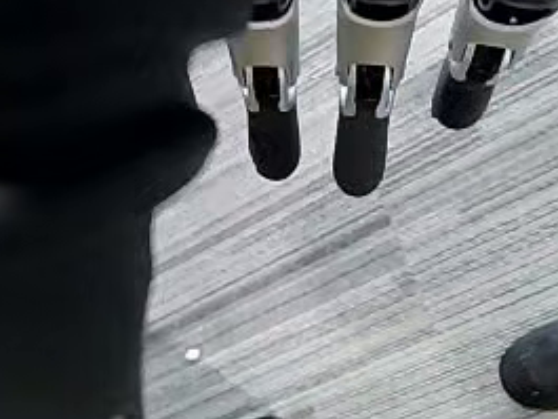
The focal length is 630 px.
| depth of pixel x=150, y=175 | 54 mm |
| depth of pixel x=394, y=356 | 578 mm |
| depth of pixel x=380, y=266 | 597 mm |
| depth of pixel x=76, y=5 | 44 mm |
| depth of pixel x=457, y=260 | 563 mm |
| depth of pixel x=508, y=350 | 527 mm |
